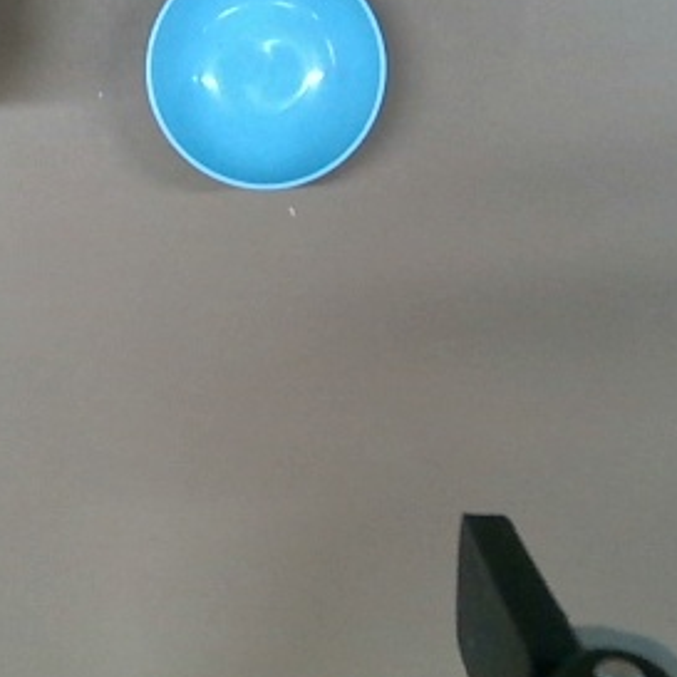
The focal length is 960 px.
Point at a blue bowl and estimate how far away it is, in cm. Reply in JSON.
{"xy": [264, 55], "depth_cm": 58.7}
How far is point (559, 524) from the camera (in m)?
0.633
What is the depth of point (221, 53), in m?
0.588
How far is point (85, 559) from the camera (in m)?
0.644
